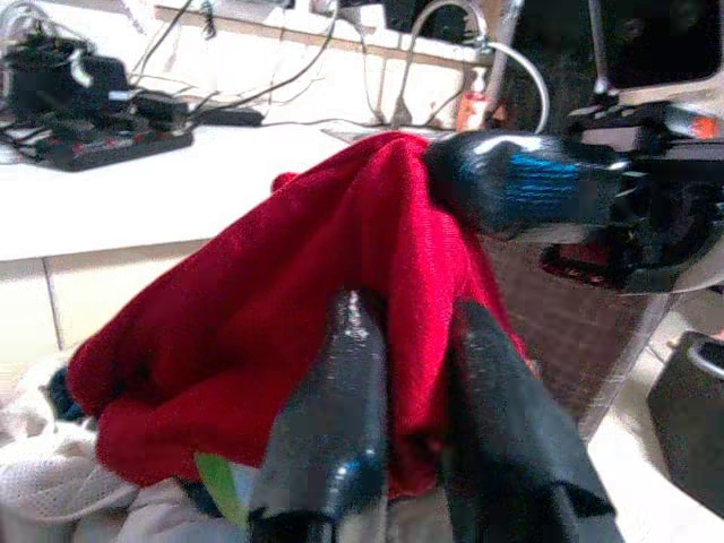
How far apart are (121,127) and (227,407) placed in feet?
2.15

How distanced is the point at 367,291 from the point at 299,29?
0.96 metres

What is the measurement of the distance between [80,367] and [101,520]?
139 millimetres

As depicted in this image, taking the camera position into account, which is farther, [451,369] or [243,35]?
[243,35]

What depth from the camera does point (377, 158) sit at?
3.88 inches

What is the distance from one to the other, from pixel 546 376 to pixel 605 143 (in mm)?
366

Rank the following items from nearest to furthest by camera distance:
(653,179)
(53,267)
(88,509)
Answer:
(653,179) < (88,509) < (53,267)

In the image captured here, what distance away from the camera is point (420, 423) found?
0.219 ft

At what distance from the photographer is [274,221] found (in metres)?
0.11

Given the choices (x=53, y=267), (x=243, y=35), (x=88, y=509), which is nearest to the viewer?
(x=88, y=509)

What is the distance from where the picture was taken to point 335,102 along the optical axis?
101.5 cm

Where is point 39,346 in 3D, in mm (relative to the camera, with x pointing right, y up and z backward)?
(-331, -77, -463)

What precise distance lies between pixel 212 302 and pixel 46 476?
0.22 metres

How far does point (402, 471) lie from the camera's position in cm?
7.0

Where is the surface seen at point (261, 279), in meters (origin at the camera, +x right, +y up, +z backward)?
(-0.027, -0.002, -0.119)

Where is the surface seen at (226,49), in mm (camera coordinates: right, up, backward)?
(-263, 419, -864)

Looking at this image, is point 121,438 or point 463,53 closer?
point 121,438

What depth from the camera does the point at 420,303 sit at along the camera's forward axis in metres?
0.07

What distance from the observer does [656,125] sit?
0.427 ft

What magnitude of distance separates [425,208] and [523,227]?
0.104ft

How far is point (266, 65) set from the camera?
909mm

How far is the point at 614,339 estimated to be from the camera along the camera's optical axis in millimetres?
397
